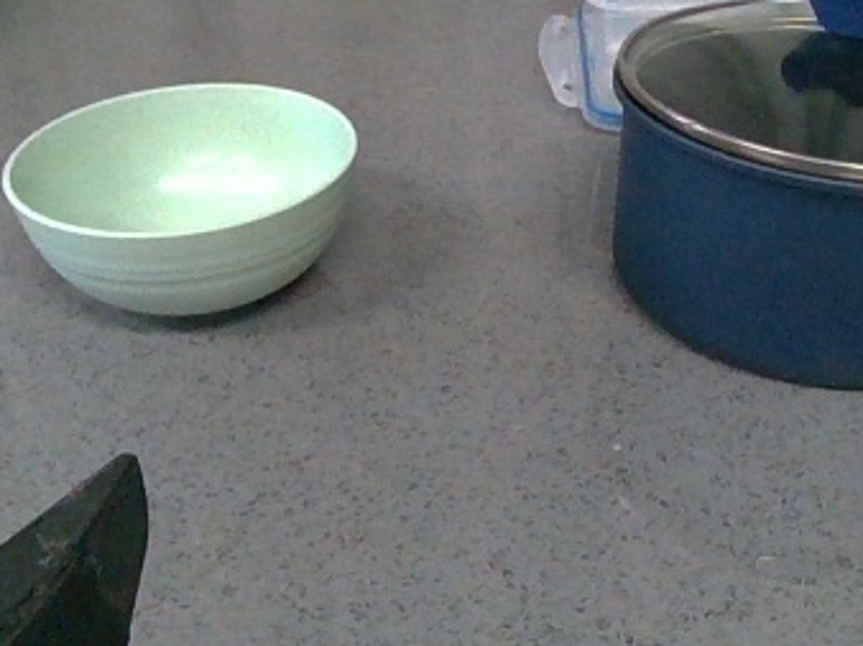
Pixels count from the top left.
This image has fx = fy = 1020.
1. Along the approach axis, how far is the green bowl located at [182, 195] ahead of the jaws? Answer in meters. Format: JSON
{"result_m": 0.330}
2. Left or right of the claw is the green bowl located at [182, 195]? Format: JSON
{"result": "left"}
